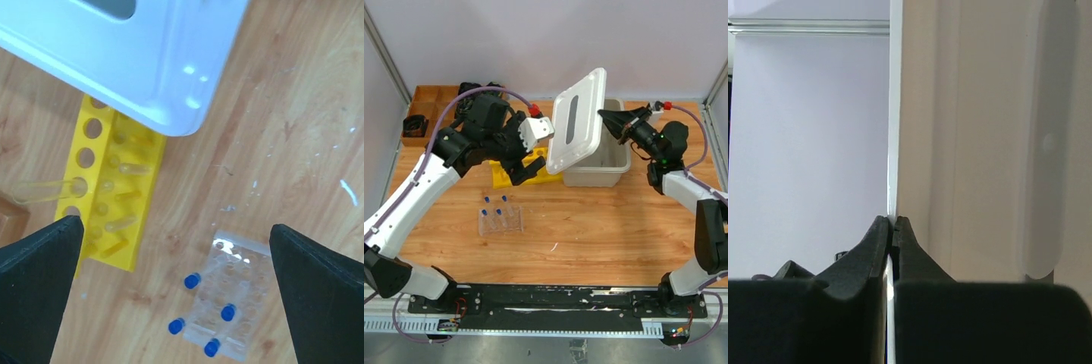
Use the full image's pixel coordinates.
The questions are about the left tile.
nearest pick (the point at (256,325), the point at (0,162)): The point at (256,325).
depth reading for the point at (265,33): 39.4 centimeters.
the yellow six-hole rack seen at (110,197) distance from lens: 40.7 centimeters.
the yellow six-hole rack seen at (110,197)–the point at (129,280) distance: 11.4 centimeters.
Distance (the point at (26,202), the point at (0,162)): 7.3 centimeters.
